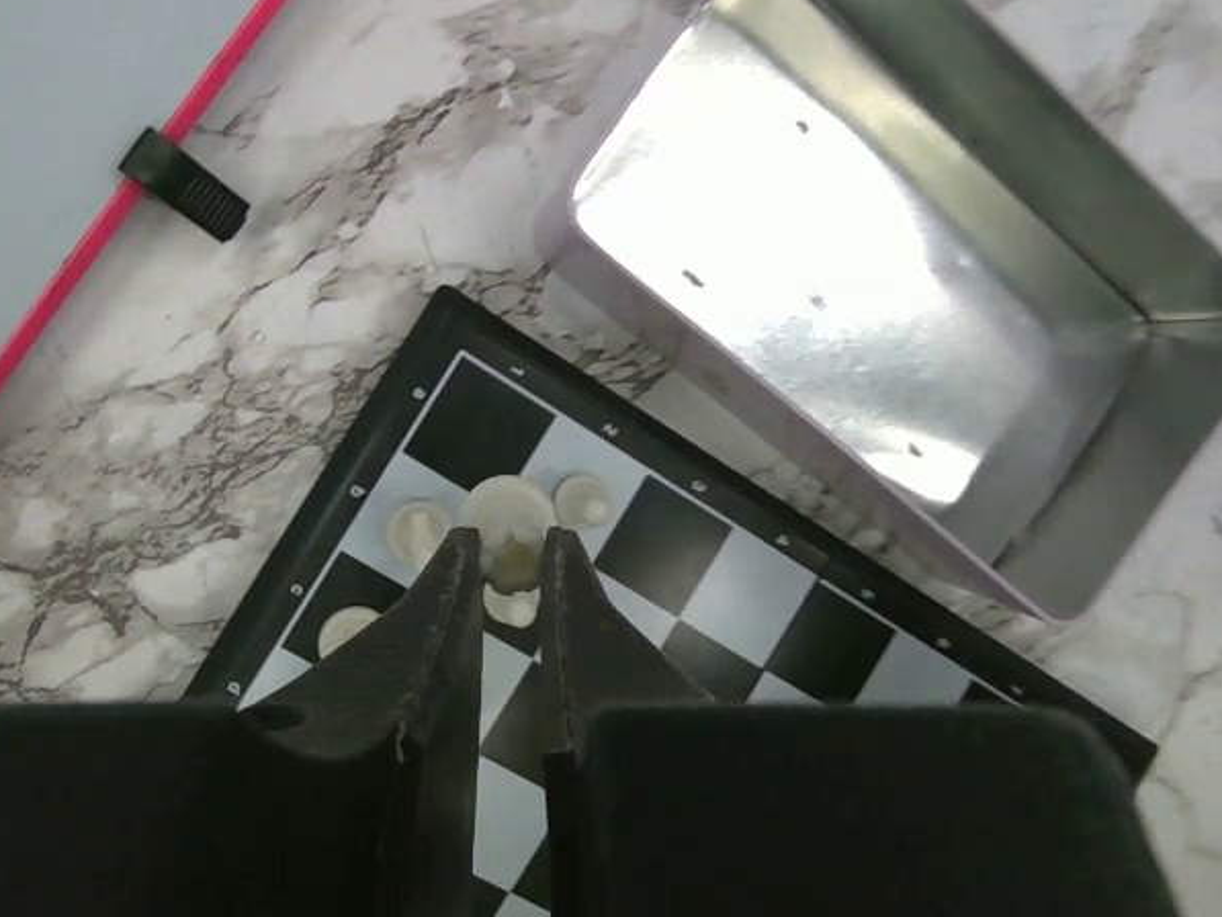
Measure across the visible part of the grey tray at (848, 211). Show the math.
Real span ≈ 19.9 cm
Edges: (657, 47), (1182, 469)
Span in pixels = √((1182 − 657)² + (469 − 47)²) = 674 px
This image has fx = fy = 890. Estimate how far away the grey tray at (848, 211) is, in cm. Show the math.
Distance from the camera = focal length × real span ÷ span in pixels = 890 × 19.9 ÷ 674 = 26.3 cm
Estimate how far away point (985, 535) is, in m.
0.294
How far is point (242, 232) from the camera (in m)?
0.250
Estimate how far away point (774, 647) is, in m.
0.270
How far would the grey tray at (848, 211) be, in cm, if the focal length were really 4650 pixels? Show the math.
Distance from the camera = focal length × real span ÷ span in pixels = 4650 × 19.9 ÷ 674 = 137.3 cm
